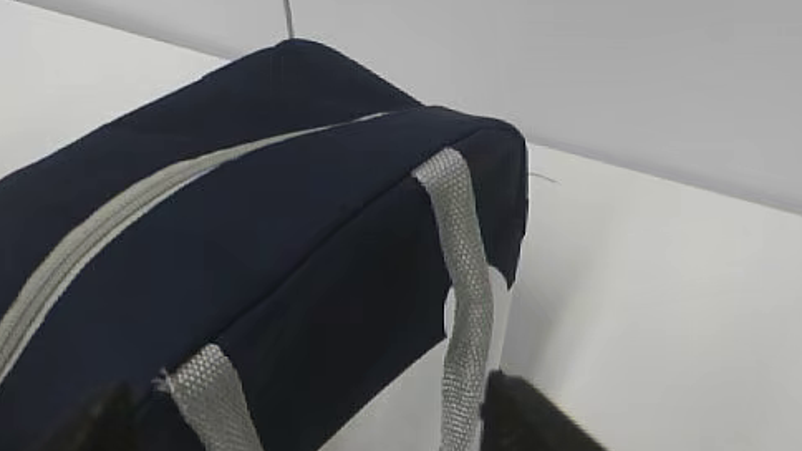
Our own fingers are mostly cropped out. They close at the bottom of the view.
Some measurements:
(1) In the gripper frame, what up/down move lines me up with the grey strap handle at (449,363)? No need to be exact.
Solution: down 9 cm
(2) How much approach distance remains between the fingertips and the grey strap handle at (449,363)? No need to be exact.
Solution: 18 cm
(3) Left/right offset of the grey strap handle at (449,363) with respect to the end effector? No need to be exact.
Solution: right 6 cm
